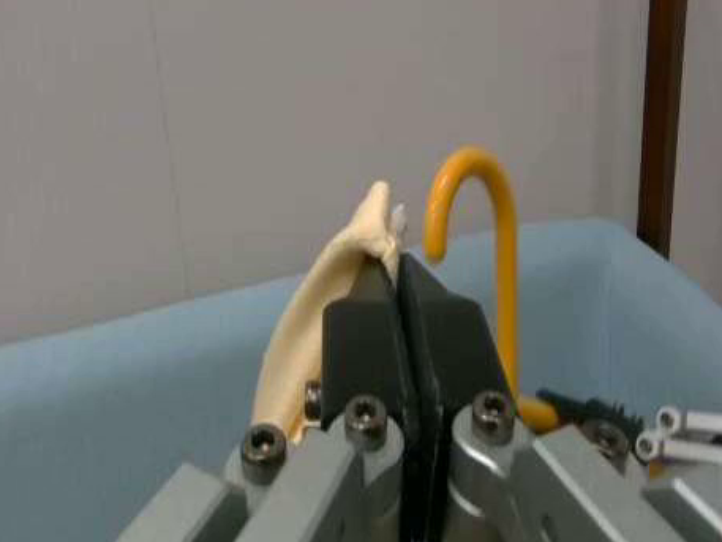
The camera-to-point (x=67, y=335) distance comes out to 58.1 cm.
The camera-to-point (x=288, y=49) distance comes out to 68.3 cm.
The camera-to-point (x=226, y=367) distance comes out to 59.1 cm.
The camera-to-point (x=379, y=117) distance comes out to 74.9 cm.
